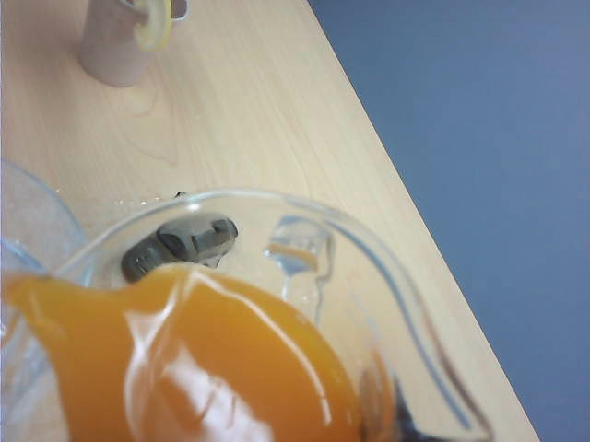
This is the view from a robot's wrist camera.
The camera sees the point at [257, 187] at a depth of 44.4 centimeters.
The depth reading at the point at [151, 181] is 36.5 centimeters.
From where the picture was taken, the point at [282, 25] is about 65.5 centimeters away.
